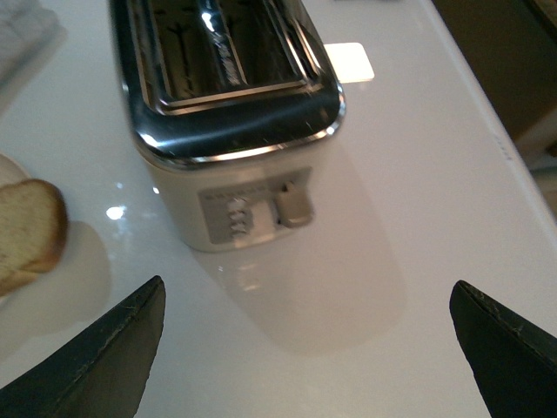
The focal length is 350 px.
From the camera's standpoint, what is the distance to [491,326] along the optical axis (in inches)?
3.26

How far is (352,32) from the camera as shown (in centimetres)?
57.6

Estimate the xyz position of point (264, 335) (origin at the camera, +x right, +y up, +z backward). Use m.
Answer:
(-0.015, -0.124, -0.348)

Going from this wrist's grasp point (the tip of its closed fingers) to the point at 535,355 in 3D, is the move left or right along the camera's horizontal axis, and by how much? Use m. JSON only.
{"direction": "right", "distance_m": 0.045}

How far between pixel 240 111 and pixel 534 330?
0.646 feet

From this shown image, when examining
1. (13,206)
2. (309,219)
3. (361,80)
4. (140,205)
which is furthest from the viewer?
(361,80)

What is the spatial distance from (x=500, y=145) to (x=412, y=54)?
0.20 m

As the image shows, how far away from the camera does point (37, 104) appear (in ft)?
1.48

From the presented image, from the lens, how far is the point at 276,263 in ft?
1.25

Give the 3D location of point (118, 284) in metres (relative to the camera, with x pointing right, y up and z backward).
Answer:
(-0.166, -0.074, -0.358)

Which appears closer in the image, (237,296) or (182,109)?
(182,109)

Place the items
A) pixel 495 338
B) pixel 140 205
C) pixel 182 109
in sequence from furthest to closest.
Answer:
pixel 140 205 → pixel 182 109 → pixel 495 338

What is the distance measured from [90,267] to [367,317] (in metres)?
0.30

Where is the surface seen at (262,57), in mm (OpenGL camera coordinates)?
(-16, 149, -332)

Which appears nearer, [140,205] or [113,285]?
[113,285]

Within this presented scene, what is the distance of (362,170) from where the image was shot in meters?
0.45

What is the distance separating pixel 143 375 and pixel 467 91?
60.6 cm

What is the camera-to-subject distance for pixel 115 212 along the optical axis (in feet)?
1.29

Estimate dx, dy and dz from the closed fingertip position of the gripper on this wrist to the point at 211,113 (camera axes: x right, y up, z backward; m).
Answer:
(-0.052, 0.087, -0.126)

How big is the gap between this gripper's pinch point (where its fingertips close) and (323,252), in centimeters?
29.7

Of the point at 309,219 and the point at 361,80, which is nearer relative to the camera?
the point at 309,219

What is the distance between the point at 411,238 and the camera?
1.352 feet

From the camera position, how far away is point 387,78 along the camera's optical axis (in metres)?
0.54

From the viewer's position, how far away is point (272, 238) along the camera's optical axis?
0.36 meters

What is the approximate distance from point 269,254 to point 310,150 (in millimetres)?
179

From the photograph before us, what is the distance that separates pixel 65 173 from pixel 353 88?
1.336ft

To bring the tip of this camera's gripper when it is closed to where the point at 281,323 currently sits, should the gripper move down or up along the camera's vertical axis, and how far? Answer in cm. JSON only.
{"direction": "down", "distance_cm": 9.1}
